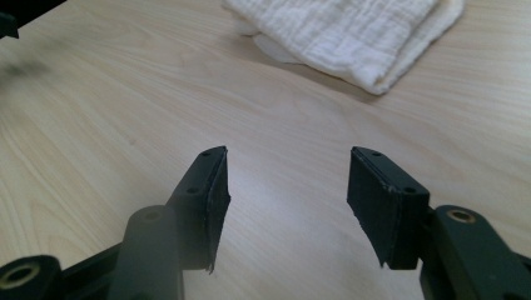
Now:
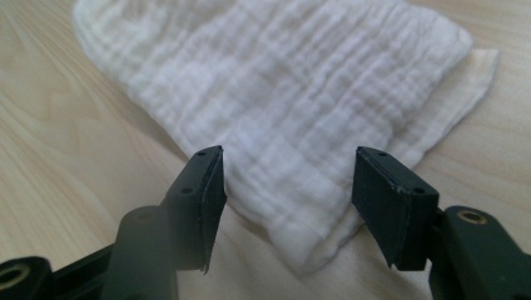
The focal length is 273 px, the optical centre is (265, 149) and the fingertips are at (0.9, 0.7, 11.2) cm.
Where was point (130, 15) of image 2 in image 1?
out of view
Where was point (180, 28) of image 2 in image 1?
out of view
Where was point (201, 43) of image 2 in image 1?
out of view
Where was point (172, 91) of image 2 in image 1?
[285, 20]
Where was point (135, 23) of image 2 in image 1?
out of view
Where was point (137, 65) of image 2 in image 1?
[264, 9]
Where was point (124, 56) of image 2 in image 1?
[258, 5]
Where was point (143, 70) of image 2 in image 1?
[267, 12]
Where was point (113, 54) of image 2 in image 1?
[252, 3]
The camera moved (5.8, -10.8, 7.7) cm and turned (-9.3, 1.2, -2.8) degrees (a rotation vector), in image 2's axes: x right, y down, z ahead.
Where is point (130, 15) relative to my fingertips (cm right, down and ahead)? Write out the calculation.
In image 1: out of view, so can't triangulate
Estimated depth ~ 11.9 cm
Right of the camera = (x - centre x) * depth / focal length = (130 - 265) * 11.9 / 273 = -5.9 cm
Down from the camera = (y - centre y) * depth / focal length = (15 - 149) * 11.9 / 273 = -5.8 cm
Offset = (right, down, depth) - fingertips = (-5.9, -5.8, 11.9) - (0.9, 0.7, 11.2) = (-6.8, -6.5, 0.7) cm
Between the fingers? no
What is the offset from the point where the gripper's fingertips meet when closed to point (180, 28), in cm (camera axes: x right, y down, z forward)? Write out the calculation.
In image 1: out of view, so can't triangulate
Estimated depth ~ 11.9 cm
Right of the camera = (x - centre x) * depth / focal length = (180 - 265) * 11.9 / 273 = -3.7 cm
Down from the camera = (y - centre y) * depth / focal length = (28 - 149) * 11.9 / 273 = -5.3 cm
Offset = (right, down, depth) - fingertips = (-3.7, -5.3, 11.9) - (0.9, 0.7, 11.2) = (-4.6, -6.0, 0.7) cm
Between the fingers? no
